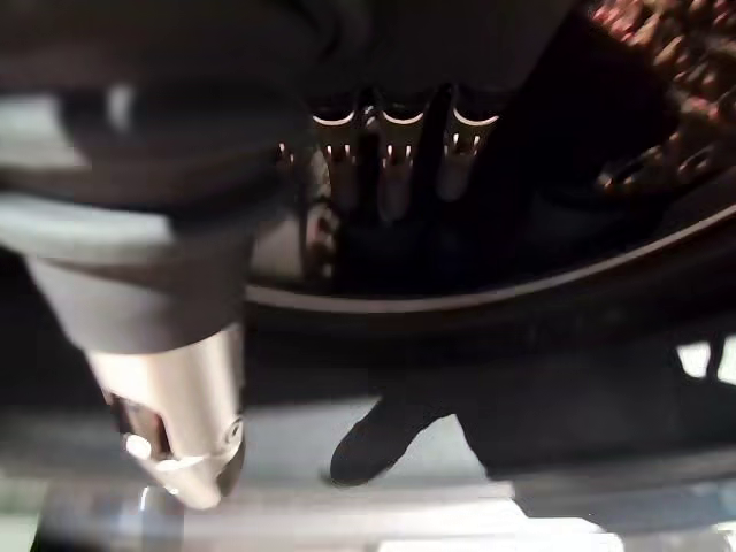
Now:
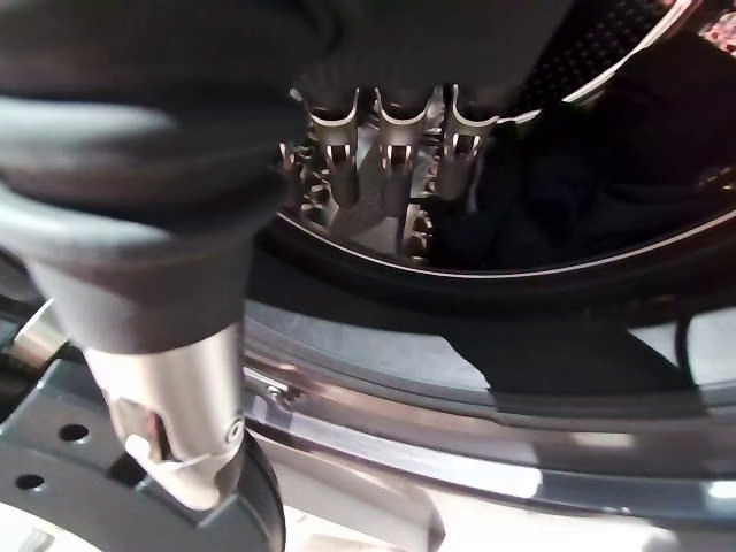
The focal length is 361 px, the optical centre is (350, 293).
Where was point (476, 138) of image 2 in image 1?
on the gripper
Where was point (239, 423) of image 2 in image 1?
on the gripper
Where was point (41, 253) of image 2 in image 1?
on the gripper
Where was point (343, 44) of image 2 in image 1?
on the gripper
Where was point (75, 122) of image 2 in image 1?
moved
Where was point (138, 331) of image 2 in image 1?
on the gripper
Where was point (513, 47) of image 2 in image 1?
on the gripper
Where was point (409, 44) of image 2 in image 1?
on the gripper
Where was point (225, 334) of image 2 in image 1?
on the gripper
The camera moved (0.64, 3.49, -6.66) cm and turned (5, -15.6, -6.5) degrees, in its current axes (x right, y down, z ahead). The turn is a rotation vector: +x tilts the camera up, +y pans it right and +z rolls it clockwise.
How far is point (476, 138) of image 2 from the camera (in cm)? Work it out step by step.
Match in image 1: it moves with the camera, so can't triangulate
Depth ≈ 12.3 cm
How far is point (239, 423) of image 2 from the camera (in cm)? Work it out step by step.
Match in image 1: it moves with the camera, so can't triangulate
Depth ≈ 8.8 cm
